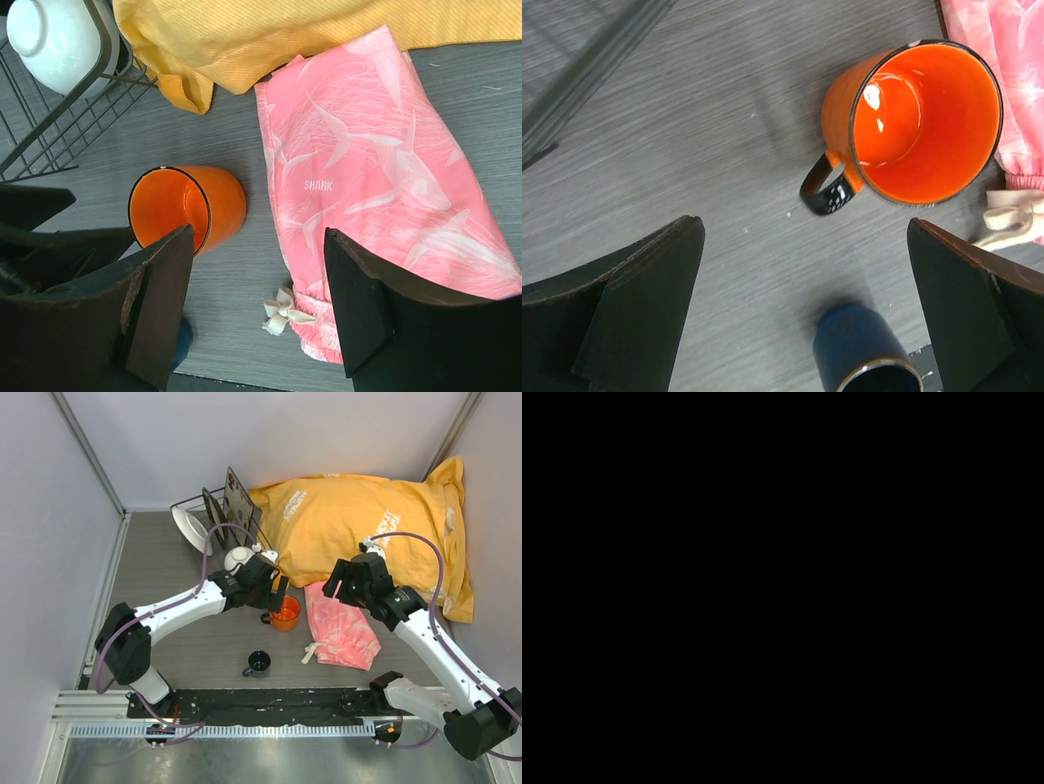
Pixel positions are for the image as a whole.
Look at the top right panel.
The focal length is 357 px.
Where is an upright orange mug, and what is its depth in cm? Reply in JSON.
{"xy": [920, 121], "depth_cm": 26.4}
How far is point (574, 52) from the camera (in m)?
0.22
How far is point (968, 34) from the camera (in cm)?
24.3
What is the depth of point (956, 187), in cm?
19.9
